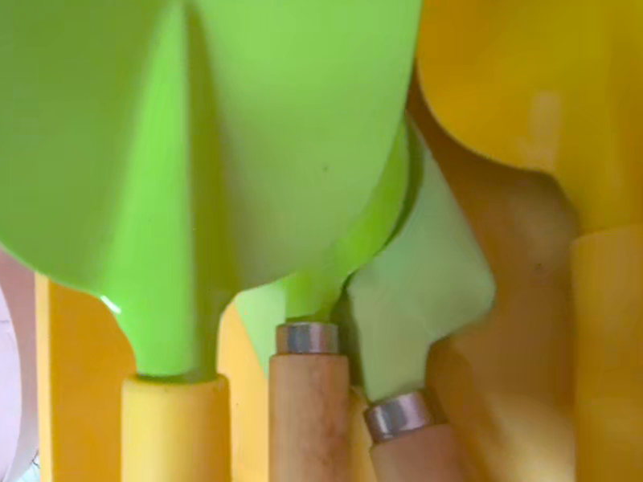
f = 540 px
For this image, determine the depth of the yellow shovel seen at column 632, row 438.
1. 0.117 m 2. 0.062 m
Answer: 1.
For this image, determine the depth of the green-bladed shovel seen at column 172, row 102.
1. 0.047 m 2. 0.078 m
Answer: 2.
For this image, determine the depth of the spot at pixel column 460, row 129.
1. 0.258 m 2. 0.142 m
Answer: 2.
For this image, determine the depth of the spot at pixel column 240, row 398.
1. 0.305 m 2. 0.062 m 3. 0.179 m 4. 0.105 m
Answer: 3.
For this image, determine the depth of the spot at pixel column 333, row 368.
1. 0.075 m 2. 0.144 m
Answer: 2.
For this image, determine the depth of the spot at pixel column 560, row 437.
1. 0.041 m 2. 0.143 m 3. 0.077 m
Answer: 2.
